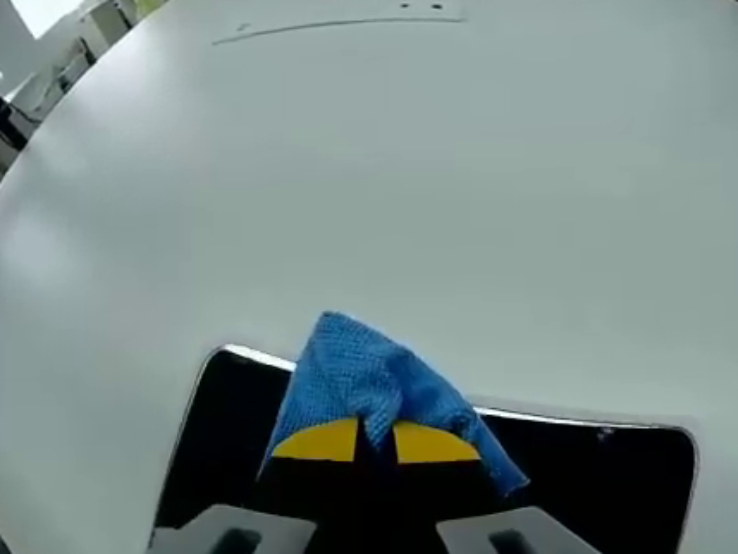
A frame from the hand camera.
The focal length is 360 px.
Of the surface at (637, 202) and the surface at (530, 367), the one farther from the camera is the surface at (637, 202).
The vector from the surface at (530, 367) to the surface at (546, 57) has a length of 0.246 m.
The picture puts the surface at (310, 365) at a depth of 0.122 m.
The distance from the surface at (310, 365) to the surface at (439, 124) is 0.165 m.
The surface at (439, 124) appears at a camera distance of 0.208 m.
